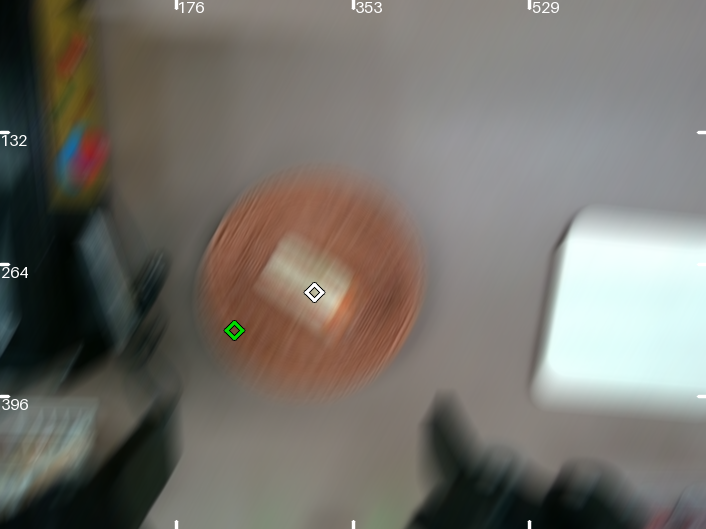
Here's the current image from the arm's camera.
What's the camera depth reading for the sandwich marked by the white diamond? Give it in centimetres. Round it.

58

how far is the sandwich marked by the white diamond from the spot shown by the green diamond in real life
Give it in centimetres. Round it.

13

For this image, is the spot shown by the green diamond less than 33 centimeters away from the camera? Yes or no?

No.

